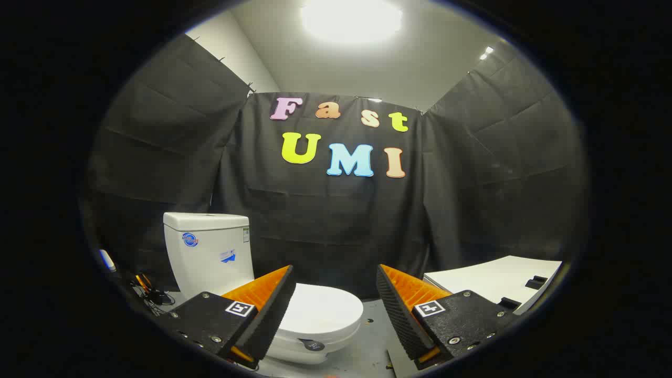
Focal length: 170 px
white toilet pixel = (220,272)
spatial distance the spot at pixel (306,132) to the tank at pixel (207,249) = 47 inches
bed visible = no
